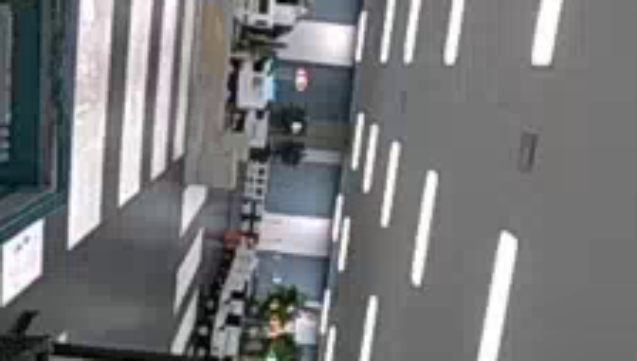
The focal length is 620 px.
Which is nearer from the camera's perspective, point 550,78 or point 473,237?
point 550,78

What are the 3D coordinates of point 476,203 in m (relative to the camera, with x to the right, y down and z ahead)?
(1.294, 0.186, 5.212)

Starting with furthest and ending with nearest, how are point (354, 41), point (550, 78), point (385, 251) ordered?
point (354, 41), point (385, 251), point (550, 78)

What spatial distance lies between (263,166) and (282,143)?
0.734 meters

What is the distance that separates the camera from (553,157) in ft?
12.658

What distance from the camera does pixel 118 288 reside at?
4.292 metres

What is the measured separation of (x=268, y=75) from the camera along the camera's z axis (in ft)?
31.199

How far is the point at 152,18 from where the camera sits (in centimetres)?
435.5

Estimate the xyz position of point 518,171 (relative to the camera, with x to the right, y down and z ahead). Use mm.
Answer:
(1378, -62, 4372)

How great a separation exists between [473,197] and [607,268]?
2186 mm

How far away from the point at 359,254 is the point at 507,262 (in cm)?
636.8

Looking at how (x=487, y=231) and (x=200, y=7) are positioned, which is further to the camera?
(x=200, y=7)

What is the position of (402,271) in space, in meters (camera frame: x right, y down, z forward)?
(0.997, 1.097, 7.568)

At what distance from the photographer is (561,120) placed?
12.459 ft

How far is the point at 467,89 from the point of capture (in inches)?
229.74

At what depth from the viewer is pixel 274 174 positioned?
13583mm

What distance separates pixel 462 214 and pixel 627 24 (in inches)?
105.02

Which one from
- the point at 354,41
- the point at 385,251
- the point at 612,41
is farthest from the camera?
the point at 354,41

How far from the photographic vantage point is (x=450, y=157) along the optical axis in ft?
20.160

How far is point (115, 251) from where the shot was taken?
4.112m

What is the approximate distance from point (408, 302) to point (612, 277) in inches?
168.00

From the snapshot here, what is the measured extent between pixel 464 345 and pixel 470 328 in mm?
162
